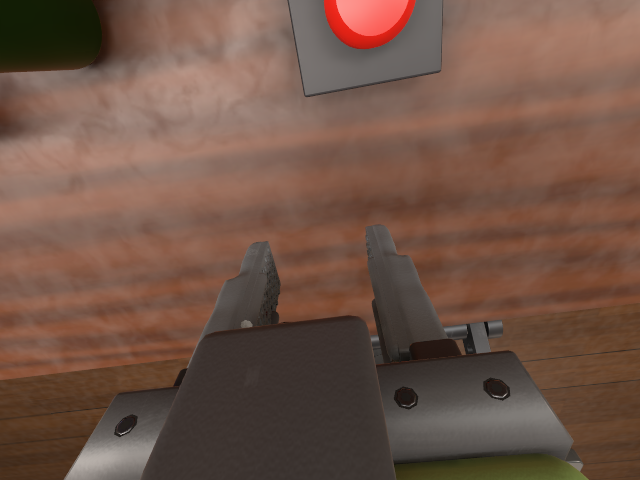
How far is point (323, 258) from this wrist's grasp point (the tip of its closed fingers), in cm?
18.6

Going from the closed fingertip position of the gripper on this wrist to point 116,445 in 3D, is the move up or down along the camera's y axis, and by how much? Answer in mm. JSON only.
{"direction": "down", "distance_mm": 34}

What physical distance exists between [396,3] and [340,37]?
0.119 feet

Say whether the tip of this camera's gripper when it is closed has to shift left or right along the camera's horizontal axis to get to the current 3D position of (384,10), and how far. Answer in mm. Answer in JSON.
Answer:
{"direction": "right", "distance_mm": 36}

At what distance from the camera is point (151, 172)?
0.962 feet

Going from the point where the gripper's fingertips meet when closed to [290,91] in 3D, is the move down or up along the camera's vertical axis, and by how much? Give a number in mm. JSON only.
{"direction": "up", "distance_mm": 133}

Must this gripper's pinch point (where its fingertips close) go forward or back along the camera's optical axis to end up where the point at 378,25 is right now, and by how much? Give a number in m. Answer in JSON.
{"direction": "forward", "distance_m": 0.022}

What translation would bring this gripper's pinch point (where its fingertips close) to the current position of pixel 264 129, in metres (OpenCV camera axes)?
(-0.050, -0.107, 0.116)

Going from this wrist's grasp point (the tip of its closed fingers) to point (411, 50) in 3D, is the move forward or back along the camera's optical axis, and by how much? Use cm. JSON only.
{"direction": "forward", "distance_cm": 5.4}

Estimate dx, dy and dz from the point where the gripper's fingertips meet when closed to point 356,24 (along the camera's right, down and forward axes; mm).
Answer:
(21, -134, 22)

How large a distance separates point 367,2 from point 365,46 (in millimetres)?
23

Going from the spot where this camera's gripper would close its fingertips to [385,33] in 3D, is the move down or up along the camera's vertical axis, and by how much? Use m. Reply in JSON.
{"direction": "up", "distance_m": 0.132}

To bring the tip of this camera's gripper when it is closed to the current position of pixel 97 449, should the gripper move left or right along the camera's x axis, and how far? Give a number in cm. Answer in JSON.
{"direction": "left", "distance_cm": 4.7}

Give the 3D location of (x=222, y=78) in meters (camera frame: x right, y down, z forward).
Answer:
(-0.080, -0.133, 0.253)

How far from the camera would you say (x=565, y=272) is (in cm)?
35.5

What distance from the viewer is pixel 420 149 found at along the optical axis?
28.3cm

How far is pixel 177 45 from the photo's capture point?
242 millimetres

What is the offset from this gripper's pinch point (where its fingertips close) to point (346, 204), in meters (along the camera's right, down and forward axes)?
(0.026, -0.044, 0.153)

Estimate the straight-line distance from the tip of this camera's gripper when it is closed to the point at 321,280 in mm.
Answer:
205

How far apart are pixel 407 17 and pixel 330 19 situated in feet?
0.15
